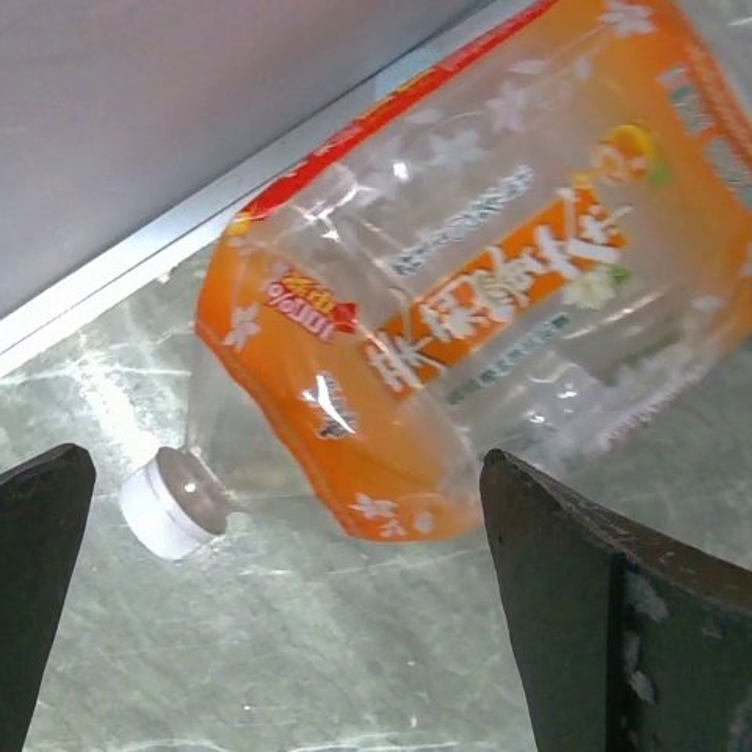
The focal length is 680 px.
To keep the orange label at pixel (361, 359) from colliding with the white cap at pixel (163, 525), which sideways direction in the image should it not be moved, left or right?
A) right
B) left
B
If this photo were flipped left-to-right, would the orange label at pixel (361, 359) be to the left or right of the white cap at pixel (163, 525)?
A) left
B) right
A
